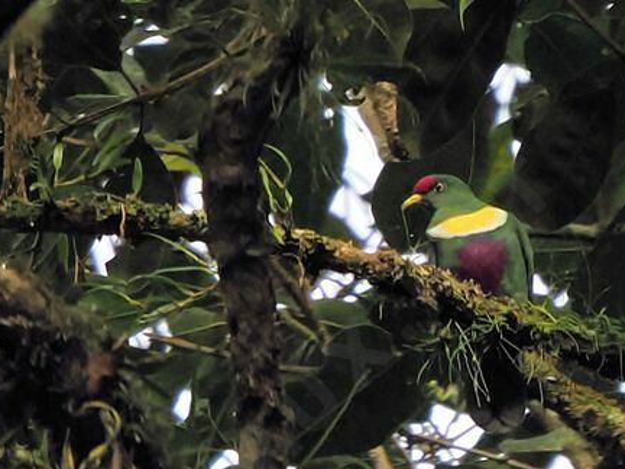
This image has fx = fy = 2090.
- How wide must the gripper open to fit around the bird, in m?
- 0.08 meters
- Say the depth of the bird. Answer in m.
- 1.84 meters
